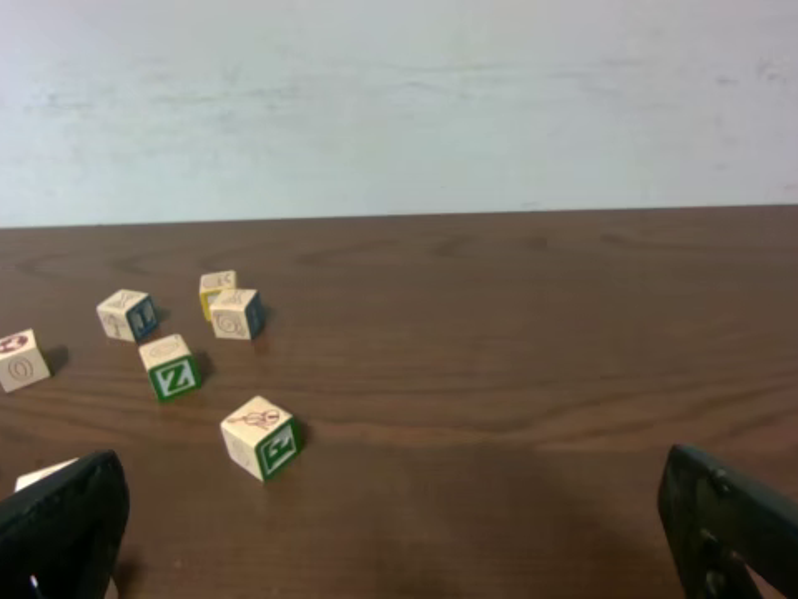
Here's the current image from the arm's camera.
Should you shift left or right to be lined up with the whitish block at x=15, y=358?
left

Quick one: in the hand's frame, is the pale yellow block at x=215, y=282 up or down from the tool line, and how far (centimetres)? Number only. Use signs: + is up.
-10.2

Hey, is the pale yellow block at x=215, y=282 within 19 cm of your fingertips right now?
Nope

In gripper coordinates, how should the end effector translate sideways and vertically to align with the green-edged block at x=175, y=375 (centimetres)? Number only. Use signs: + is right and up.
[-14.3, -12.9]

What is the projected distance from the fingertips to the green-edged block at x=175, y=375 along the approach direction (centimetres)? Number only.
23.9

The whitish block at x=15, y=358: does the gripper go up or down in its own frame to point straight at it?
down

